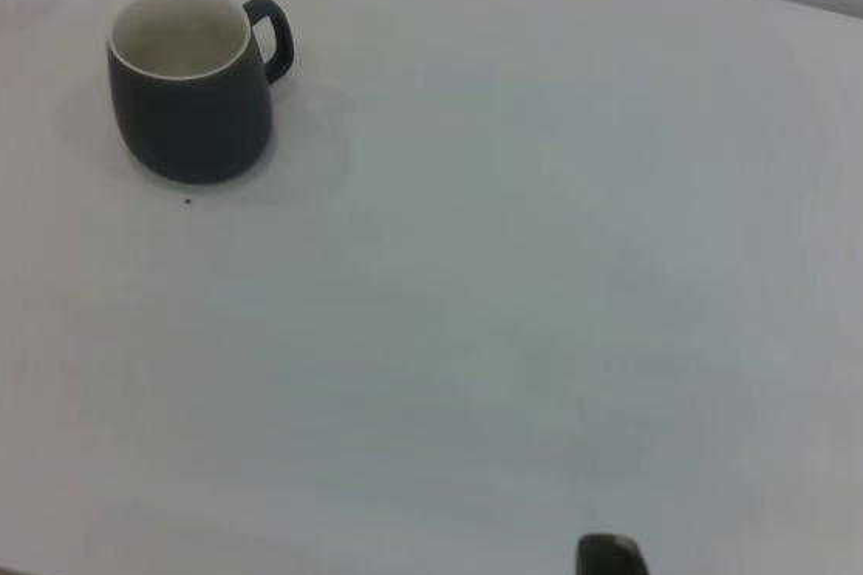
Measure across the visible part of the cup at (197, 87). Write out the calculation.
Actual size ≈ 9.2 cm
Opposite edges: (109, 77), (269, 96)
Apparent size = √((269 − 109)² + (96 − 77)²) = 161 px
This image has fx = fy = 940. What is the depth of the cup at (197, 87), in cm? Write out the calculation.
Depth = focal length × actual size ÷ apparent size = 940 × 9.2 ÷ 161 = 53.7 cm
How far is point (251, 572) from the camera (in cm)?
47.0
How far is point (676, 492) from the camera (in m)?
0.507
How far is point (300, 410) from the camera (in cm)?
51.8
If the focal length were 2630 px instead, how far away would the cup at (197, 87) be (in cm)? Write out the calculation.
Depth = focal length × actual size ÷ apparent size = 2630 × 9.2 ÷ 161 = 150.3 cm
